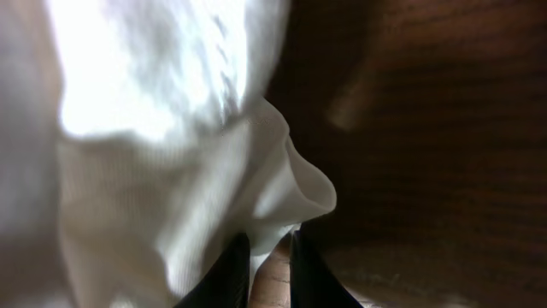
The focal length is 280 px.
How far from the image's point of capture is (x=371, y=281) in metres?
0.085

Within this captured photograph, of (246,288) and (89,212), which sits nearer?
(246,288)

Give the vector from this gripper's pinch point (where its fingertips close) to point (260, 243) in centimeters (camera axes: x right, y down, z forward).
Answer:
(-0.4, -0.2, 0.4)

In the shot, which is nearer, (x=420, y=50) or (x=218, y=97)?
(x=420, y=50)

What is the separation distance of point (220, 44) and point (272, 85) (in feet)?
0.078

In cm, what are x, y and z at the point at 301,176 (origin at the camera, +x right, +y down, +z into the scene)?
(1.0, 0.8, 8.9)

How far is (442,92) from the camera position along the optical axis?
0.069m

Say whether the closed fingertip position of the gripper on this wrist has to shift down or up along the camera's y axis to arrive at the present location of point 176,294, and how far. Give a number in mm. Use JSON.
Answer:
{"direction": "down", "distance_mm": 29}

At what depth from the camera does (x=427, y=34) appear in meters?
0.069

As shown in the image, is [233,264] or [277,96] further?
[277,96]

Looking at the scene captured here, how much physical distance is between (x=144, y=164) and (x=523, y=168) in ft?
0.410

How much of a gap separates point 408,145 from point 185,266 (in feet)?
0.326

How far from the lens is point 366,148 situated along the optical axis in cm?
8.0

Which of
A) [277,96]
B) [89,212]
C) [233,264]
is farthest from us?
[89,212]

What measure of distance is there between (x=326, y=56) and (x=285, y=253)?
0.067m

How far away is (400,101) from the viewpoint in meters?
0.074

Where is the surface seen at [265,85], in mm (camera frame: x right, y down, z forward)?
(-2, -23, 94)

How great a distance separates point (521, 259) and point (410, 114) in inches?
1.72

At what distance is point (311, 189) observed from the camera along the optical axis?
8.9cm

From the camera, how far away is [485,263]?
0.070 m

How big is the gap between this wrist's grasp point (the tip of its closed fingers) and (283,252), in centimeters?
0.6

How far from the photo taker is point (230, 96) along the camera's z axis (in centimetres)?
9.8

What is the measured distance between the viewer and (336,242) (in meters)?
0.088

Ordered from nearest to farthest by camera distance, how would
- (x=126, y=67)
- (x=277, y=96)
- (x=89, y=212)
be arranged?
(x=277, y=96)
(x=126, y=67)
(x=89, y=212)

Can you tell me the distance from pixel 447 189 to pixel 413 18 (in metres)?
0.045

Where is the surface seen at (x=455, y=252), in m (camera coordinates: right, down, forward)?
(0.049, 0.027, 0.073)

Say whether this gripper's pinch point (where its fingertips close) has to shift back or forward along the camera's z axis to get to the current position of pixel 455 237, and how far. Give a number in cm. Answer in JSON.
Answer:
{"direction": "back", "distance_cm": 2.2}
